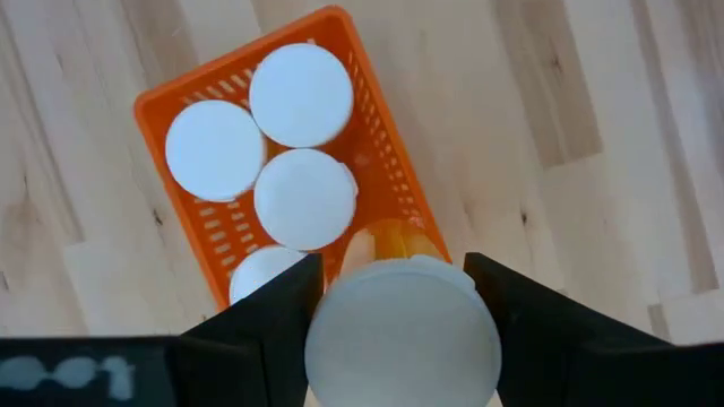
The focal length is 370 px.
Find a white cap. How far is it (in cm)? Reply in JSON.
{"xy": [300, 89], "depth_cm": 15.8}
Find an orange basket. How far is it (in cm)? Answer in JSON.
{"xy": [224, 232], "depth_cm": 19.8}
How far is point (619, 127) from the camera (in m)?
0.218
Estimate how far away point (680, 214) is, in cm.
21.9
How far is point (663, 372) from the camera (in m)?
0.043
